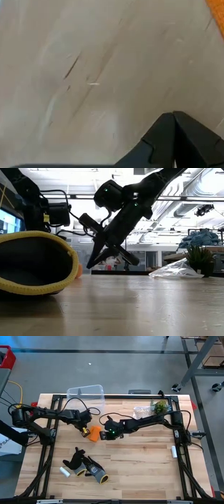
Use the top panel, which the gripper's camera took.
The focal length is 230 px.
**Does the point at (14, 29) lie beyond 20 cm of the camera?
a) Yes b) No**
b

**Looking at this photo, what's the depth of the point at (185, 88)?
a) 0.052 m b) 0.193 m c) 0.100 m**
c

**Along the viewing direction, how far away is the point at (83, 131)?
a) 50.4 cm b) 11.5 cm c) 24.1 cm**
b

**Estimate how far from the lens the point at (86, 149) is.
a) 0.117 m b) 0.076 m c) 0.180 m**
a

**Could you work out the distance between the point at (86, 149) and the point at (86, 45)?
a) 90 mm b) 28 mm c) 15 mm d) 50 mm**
d

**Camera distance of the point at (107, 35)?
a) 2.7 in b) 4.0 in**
b

